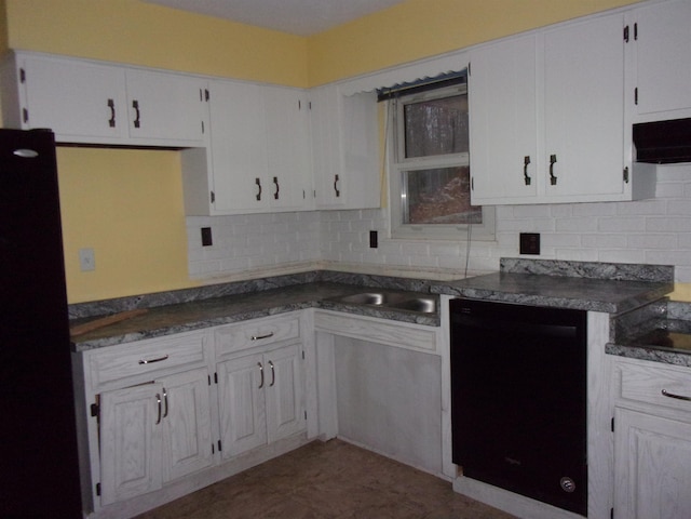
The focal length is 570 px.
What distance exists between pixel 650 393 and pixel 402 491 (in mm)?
1309

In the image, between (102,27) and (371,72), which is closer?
(102,27)

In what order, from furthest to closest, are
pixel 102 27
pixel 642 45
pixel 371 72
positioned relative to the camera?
1. pixel 371 72
2. pixel 102 27
3. pixel 642 45

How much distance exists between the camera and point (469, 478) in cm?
274

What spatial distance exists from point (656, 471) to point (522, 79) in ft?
5.77

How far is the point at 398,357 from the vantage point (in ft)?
10.1

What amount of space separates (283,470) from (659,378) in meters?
1.94

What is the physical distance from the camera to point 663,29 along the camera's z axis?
2.25m

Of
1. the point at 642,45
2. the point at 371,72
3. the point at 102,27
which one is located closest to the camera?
the point at 642,45

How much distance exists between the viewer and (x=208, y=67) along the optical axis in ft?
10.5

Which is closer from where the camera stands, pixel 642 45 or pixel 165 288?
pixel 642 45

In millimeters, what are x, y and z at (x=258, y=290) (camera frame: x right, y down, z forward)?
(-578, 205, 3787)

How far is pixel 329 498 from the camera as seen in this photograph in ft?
9.22

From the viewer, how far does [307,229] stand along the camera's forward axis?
415cm

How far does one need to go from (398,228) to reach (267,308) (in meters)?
1.10

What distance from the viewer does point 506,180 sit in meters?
2.79

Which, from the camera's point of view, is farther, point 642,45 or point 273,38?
point 273,38

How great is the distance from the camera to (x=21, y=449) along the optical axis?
2.05 m

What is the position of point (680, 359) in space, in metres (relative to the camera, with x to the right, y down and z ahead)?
(1.18, 0.35, 2.00)

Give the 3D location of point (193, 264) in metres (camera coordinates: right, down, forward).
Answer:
(-0.93, 0.03, 3.49)

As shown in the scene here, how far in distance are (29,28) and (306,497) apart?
2544 mm

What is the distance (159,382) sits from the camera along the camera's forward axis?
107 inches

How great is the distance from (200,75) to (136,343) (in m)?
1.51
